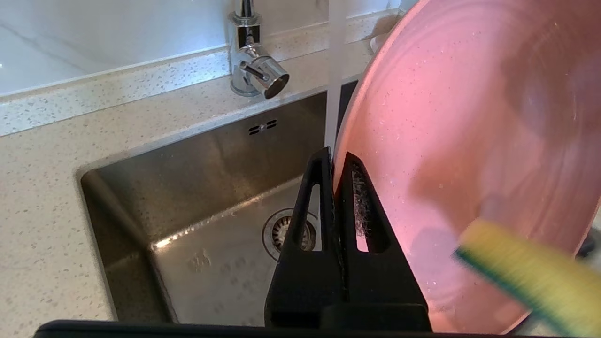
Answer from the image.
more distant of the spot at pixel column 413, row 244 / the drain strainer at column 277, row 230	The drain strainer at column 277, row 230.
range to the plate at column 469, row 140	18.0 cm.
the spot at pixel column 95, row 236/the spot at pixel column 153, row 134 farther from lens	The spot at pixel column 153, row 134.
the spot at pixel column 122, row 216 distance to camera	43.6 cm.
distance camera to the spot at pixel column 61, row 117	39.5 cm.
